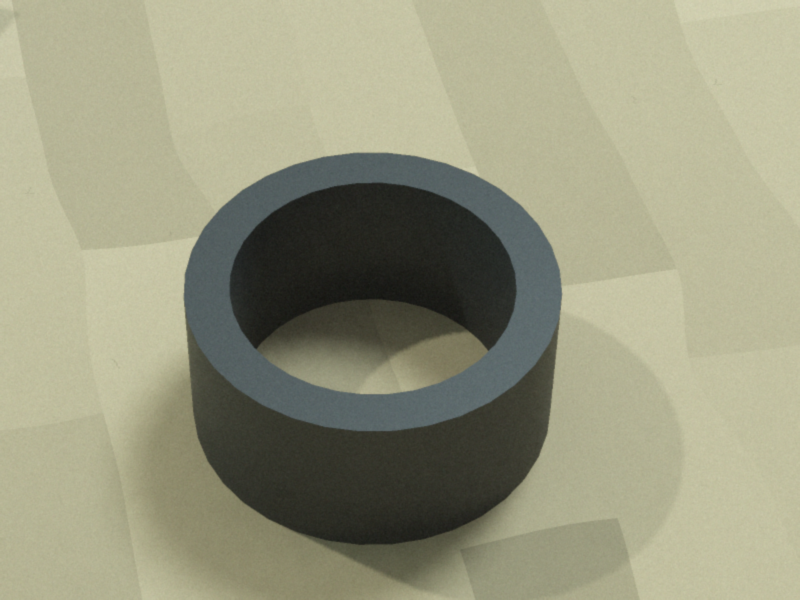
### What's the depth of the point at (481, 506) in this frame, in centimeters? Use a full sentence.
Along the camera's viewing axis, the point at (481, 506) is 59.5 cm out.

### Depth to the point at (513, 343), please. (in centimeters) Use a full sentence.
The camera is separated from the point at (513, 343) by 57.6 cm.

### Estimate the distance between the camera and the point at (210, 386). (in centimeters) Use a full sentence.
Relative to the camera, the point at (210, 386) sits at a depth of 57.9 cm.

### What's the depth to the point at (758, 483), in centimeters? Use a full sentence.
The distance from the camera to the point at (758, 483) is 60.8 cm.

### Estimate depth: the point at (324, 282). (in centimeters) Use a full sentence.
Looking through the camera, the point at (324, 282) is about 64.1 cm away.

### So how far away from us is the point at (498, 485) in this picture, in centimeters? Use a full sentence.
The photo places the point at (498, 485) at a depth of 59.5 cm.

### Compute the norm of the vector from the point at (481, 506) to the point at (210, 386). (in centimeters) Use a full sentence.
A string stretched from the point at (481, 506) to the point at (210, 386) would measure 8.0 cm.

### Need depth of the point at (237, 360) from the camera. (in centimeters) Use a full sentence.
The point at (237, 360) has a depth from the camera of 57.1 cm.

